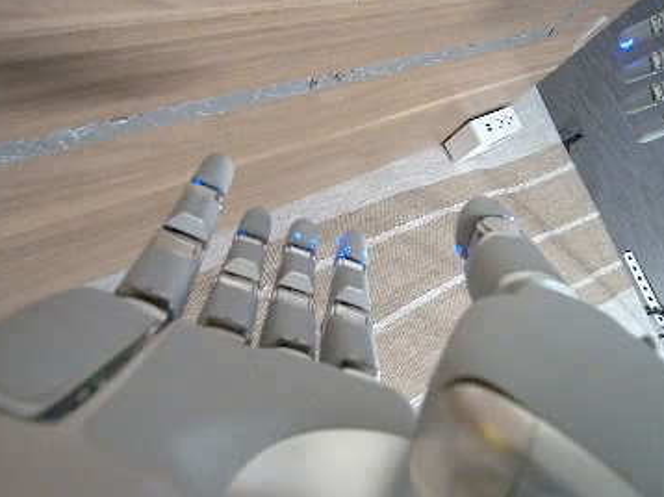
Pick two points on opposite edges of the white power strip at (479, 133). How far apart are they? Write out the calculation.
Actual span ~ 16.0 cm
Endpoints: (447, 150), (517, 115)
Span in the image = sqrt((517 - 447)**2 + (150 - 115)**2) = 78 px
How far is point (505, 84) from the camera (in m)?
0.658
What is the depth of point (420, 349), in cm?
61.7
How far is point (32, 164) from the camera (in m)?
0.236
